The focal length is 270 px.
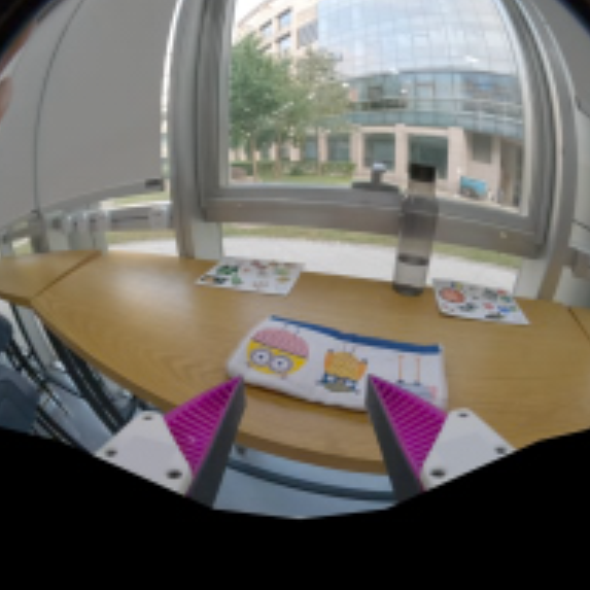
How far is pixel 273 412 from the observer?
0.287 metres

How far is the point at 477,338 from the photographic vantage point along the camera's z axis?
0.370m

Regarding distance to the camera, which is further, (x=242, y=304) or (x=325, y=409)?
(x=242, y=304)

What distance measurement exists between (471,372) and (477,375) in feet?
0.037

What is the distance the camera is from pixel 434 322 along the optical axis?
0.420 m

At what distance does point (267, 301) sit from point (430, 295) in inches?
12.80

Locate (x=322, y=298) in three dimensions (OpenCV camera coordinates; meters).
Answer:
(0.052, 0.006, 0.504)

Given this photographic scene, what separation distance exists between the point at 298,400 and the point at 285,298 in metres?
0.238

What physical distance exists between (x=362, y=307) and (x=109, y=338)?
1.499 ft

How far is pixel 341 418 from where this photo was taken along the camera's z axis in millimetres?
276

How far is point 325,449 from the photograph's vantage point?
0.797 ft

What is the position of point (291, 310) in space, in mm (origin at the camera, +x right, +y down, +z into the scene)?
(-5, 27, 470)

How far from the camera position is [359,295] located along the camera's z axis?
0.508 metres

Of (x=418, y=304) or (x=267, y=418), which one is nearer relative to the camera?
(x=267, y=418)

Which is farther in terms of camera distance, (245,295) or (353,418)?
(245,295)

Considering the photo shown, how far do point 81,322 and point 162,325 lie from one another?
0.679ft

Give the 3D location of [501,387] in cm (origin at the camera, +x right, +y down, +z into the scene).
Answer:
(28.3, 13.6, 27.2)

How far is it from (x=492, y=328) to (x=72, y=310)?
2.823 feet

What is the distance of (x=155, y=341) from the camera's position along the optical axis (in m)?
0.391

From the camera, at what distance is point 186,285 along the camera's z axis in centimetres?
55.3

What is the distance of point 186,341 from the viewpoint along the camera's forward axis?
395mm
